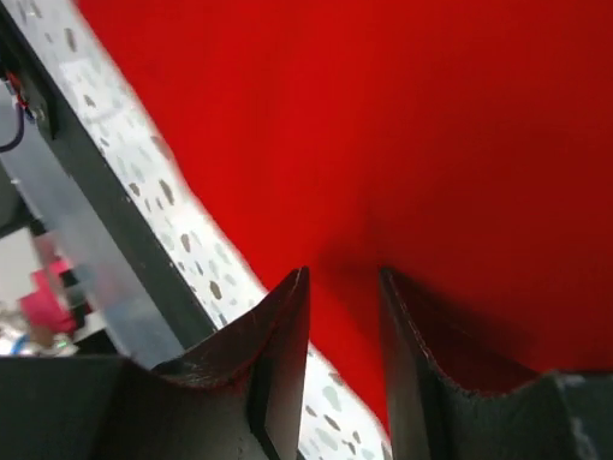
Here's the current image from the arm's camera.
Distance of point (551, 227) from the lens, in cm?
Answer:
9.5cm.
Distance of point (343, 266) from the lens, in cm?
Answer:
15.2cm.
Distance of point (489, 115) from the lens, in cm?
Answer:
9.6cm.
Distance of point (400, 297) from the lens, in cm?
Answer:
11.5cm.
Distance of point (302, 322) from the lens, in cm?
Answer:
12.9cm.
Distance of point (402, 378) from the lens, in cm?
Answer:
9.0cm.
